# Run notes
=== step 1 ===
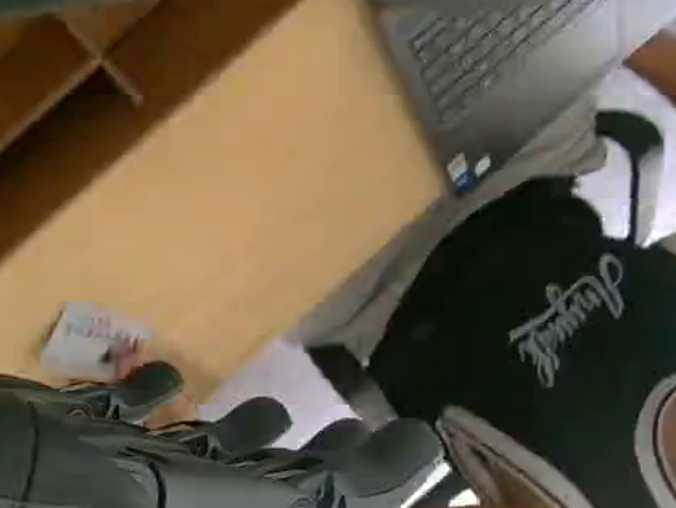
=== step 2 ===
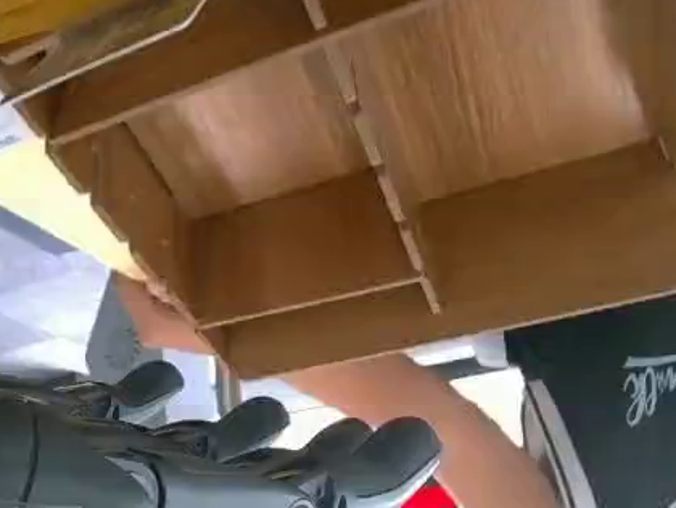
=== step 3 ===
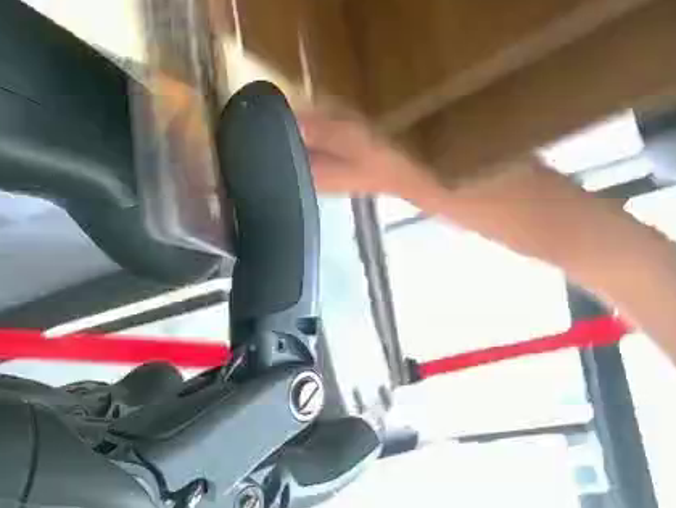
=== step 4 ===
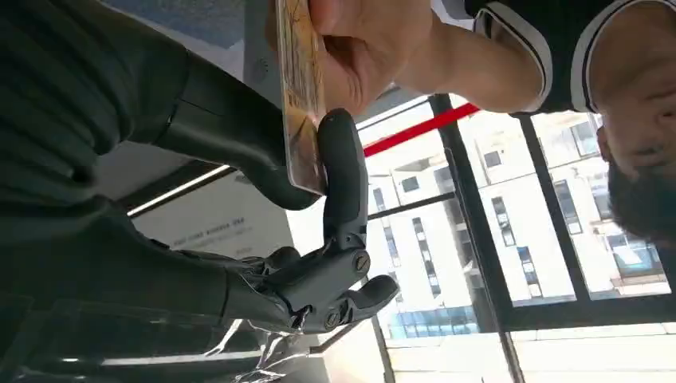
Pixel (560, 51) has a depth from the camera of 619 mm.
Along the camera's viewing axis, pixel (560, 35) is 612 mm out.
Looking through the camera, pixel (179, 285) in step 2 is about 283 mm away.
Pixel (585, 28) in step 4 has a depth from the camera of 595 mm.
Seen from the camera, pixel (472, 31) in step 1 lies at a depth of 525 mm.
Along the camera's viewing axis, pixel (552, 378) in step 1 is 800 mm out.
